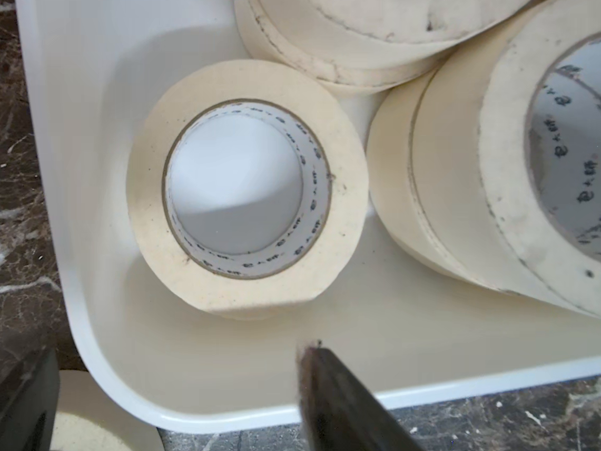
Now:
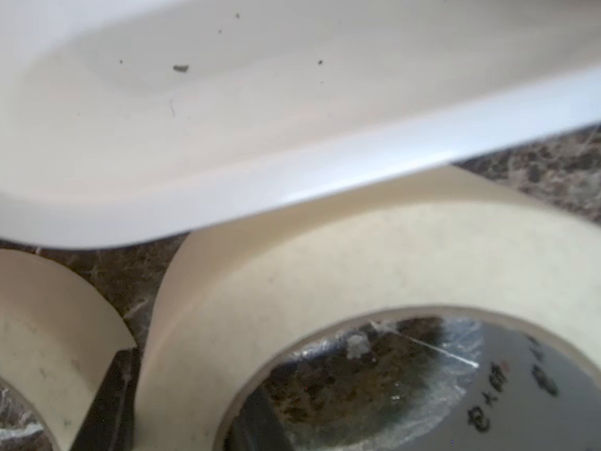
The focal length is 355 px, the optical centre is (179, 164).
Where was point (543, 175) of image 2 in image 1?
hidden
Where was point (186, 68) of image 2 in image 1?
hidden
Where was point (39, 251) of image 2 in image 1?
hidden
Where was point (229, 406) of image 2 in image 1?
moved
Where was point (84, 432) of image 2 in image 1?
on the gripper
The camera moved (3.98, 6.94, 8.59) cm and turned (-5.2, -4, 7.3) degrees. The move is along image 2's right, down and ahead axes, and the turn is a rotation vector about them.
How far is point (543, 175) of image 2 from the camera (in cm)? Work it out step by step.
In image 1: hidden, so can't triangulate
Depth ~ 11.8 cm
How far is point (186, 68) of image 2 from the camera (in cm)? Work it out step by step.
In image 1: hidden, so can't triangulate
Depth ~ 12.1 cm
